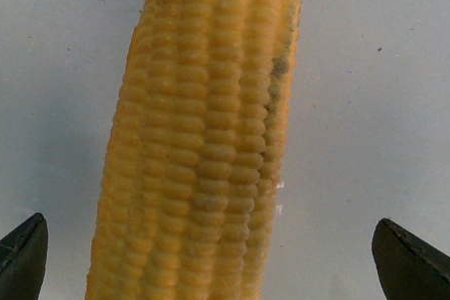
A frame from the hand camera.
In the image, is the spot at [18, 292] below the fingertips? yes
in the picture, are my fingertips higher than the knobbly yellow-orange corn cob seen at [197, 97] no
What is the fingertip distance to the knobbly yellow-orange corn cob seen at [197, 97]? 3.4 cm
